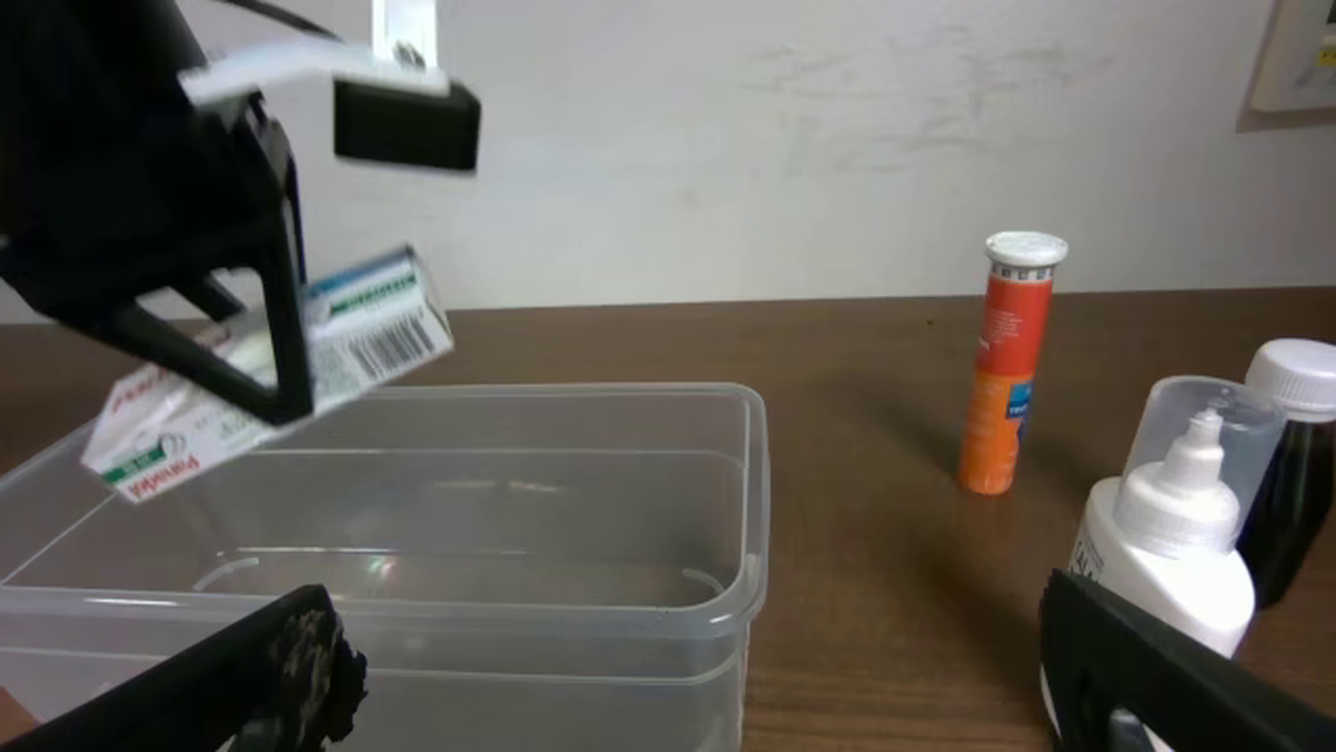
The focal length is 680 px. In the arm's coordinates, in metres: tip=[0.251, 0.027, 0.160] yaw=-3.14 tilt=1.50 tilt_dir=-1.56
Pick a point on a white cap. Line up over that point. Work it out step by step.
White cap: pixel (1291, 372)
Where the gripper would land: below the image
Error right in the image ≈ 0.223 m
Error up in the image ≈ 0.151 m
Image right, in the arm's axes = (cos(yaw), sin(yaw)) = (cos(-3.14), sin(-3.14)) = (-1.000, -0.002)
Image up, in the arm's axes = (-sin(yaw), cos(yaw)) = (0.002, -1.000)
Move = error right · image right + error up · image up = 0.223 · (-1.000, -0.002) + 0.151 · (0.002, -1.000) = (-0.223, -0.151) m
Target = tip + move = (0.251, 0.027) + (-0.223, -0.151) = (0.028, -0.124) m
Distance to move = √((-0.223)² + (-0.151)²) = 0.269 m
Lined up to begin with (within 0.02 m)? 0.269 ≥ 0.02, so no
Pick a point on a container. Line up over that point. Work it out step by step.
Container: pixel (527, 523)
Where the gripper would land: below the image
Error right in the image ≈ -0.083 m
Error up in the image ≈ 0.196 m
Image right, in the arm's axes = (cos(yaw), sin(yaw)) = (cos(-3.14), sin(-3.14)) = (-1.000, -0.002)
Image up, in the arm's axes = (-sin(yaw), cos(yaw)) = (0.002, -1.000)
Move = error right · image right + error up · image up = -0.083 · (-1.000, -0.002) + 0.196 · (0.002, -1.000) = (0.083, -0.196) m
Target = tip + move = (0.251, 0.027) + (0.083, -0.196) = (0.334, -0.169) m
Distance to move = √(0.083² + (-0.196)²) = 0.213 m
Lined up to begin with (within 0.02 m)? 0.213 ≥ 0.02, so no
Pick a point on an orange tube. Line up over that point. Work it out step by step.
Orange tube: pixel (1028, 253)
Where the gripper would land: below the image
Error right in the image ≈ 0.159 m
Error up in the image ≈ 0.227 m
Image right, in the arm's axes = (cos(yaw), sin(yaw)) = (cos(-3.14), sin(-3.14)) = (-1.000, -0.002)
Image up, in the arm's axes = (-sin(yaw), cos(yaw)) = (0.002, -1.000)
Move = error right · image right + error up · image up = 0.159 · (-1.000, -0.002) + 0.227 · (0.002, -1.000) = (-0.159, -0.227) m
Target = tip + move = (0.251, 0.027) + (-0.159, -0.227) = (0.092, -0.200) m
Distance to move = √((-0.159)² + (-0.227)²) = 0.277 m
Lined up to begin with (within 0.02 m)? 0.277 ≥ 0.02, so no
